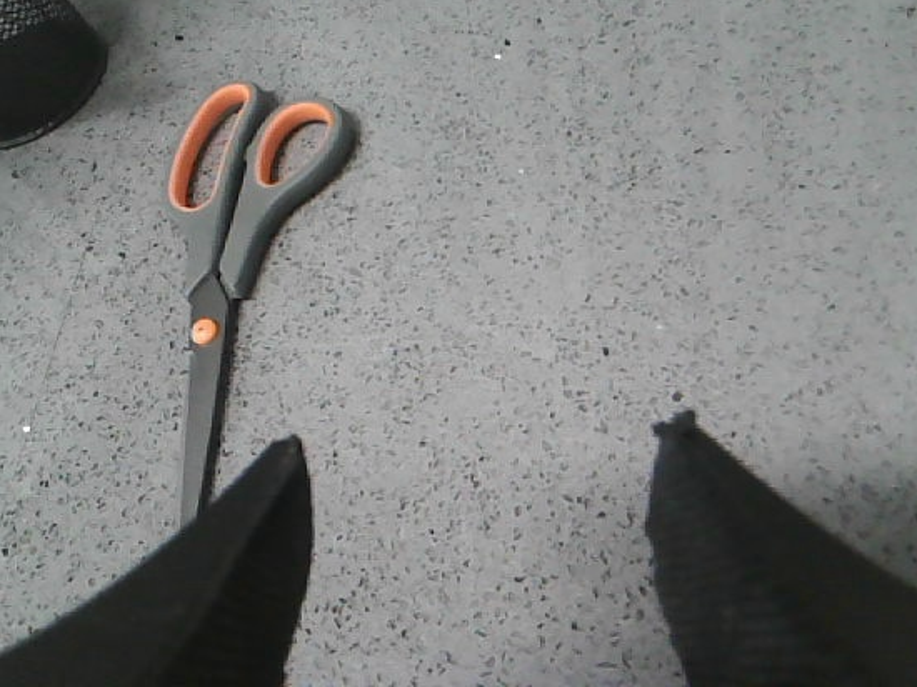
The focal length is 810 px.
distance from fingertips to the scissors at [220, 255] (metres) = 0.234
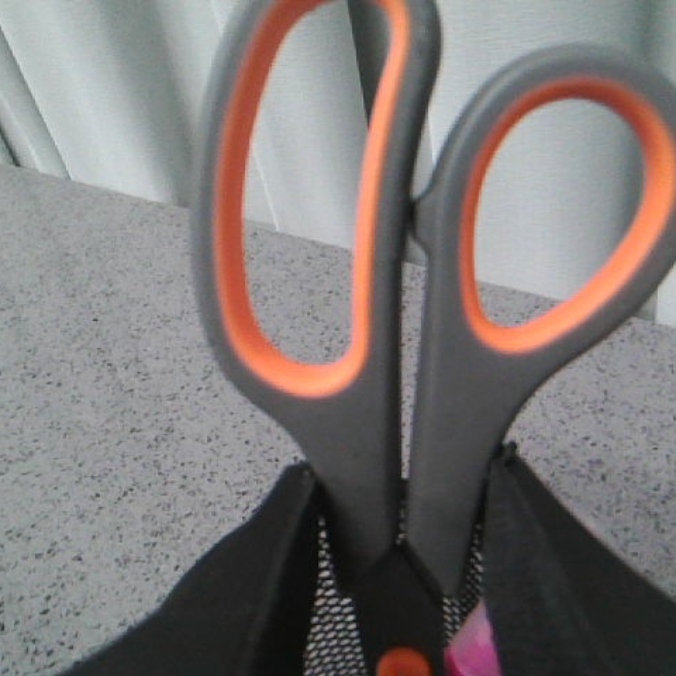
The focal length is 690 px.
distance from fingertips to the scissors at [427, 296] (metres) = 0.042
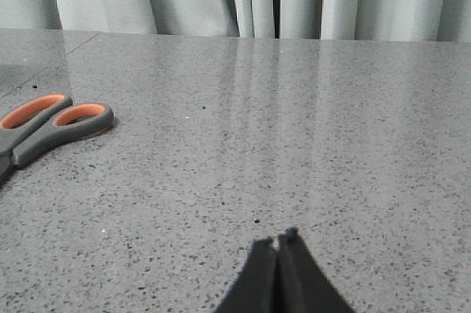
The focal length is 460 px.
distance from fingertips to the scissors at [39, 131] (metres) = 0.286
